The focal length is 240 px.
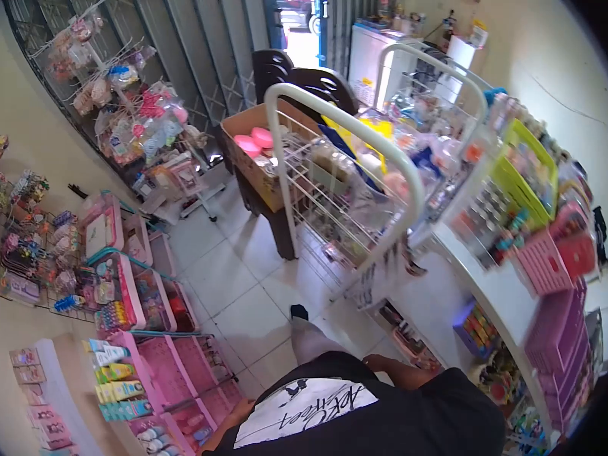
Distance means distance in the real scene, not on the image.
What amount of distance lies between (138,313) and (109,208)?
22.65 inches

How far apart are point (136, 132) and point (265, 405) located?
0.93 metres

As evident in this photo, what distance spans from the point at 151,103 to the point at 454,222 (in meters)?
1.07

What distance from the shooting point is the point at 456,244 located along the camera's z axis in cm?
39.5

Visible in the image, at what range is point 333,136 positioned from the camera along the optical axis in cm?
42.5

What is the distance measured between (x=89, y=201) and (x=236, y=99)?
120.5 centimetres

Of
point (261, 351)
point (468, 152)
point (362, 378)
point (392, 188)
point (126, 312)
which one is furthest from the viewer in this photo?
point (261, 351)

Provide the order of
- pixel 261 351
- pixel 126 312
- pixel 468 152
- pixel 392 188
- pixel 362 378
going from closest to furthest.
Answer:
pixel 392 188 < pixel 362 378 < pixel 468 152 < pixel 126 312 < pixel 261 351

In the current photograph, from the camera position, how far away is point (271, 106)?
44.6cm

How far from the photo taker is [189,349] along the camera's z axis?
3.188ft

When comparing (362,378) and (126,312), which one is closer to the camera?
(362,378)

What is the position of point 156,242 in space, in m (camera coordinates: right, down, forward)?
(-1.082, 0.117, 1.480)

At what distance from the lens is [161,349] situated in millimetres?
739

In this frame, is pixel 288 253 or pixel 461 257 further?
pixel 288 253

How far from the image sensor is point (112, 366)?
411mm

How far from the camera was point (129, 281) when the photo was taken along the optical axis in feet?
2.50

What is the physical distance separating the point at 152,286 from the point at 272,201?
81.0 centimetres

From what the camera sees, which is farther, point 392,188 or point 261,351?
point 261,351

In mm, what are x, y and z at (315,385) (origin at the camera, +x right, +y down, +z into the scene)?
(30, 291, 362)

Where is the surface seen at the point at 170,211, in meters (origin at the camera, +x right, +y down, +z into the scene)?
(-0.959, -0.120, 1.494)

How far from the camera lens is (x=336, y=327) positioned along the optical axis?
4.387 feet

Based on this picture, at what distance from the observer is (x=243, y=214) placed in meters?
1.67

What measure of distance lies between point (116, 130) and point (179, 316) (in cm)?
103.1
